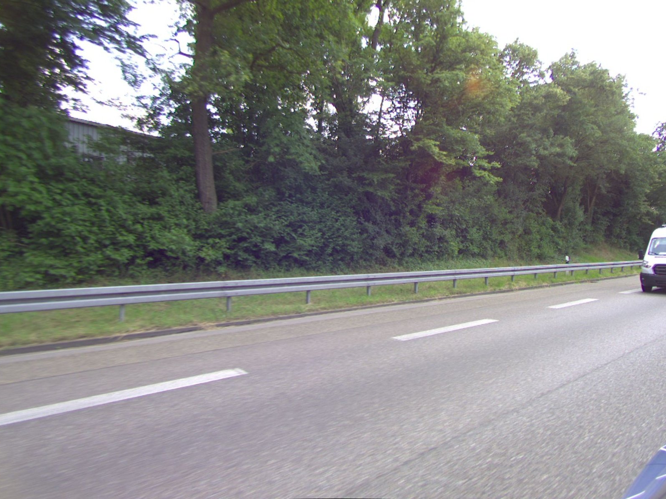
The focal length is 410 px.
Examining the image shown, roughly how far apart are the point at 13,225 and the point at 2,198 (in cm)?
150

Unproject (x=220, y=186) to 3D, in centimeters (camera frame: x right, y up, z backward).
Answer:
(-350, 191, -1298)

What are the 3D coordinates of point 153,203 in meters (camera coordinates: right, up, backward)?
(-5.24, 1.28, -12.22)

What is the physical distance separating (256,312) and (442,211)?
1284 cm

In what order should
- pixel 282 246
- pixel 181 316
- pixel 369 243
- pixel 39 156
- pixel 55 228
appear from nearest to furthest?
pixel 181 316
pixel 55 228
pixel 39 156
pixel 282 246
pixel 369 243

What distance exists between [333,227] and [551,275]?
448 inches

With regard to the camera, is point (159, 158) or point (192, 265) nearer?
point (192, 265)

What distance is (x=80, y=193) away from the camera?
10061mm

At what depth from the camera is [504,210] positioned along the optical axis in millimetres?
21914

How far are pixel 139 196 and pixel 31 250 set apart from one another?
2.75 meters

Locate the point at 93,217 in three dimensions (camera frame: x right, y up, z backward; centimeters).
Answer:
(-567, 74, -989)

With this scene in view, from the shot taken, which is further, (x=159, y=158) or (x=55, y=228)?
(x=159, y=158)

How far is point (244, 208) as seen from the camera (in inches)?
518

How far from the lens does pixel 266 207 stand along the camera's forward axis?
1330 centimetres

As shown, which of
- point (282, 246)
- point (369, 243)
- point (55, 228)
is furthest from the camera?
point (369, 243)

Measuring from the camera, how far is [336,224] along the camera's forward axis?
13764 millimetres

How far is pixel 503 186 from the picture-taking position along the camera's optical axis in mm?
23465

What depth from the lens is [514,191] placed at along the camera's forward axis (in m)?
24.0

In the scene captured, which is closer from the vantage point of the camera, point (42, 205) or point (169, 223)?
point (42, 205)

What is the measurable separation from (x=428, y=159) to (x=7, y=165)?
43.1ft

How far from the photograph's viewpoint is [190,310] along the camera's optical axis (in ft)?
28.0

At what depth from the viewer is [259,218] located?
12156 mm

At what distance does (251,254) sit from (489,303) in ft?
22.7
